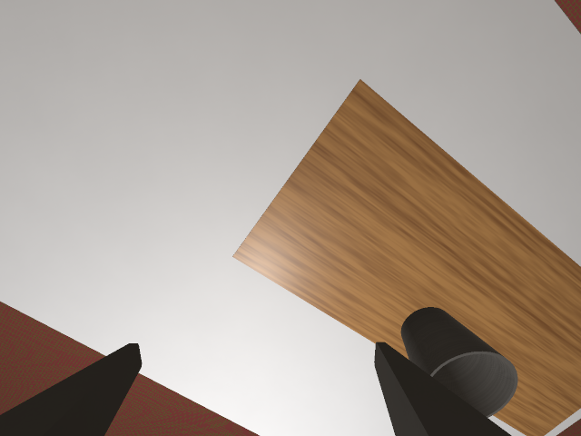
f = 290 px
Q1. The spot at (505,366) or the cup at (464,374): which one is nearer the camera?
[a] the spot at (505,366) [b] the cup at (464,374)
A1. a

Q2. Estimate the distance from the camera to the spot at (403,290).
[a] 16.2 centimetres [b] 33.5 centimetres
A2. b

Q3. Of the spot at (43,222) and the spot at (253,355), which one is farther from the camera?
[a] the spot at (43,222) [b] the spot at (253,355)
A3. b

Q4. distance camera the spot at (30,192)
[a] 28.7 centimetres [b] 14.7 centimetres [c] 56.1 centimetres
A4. a

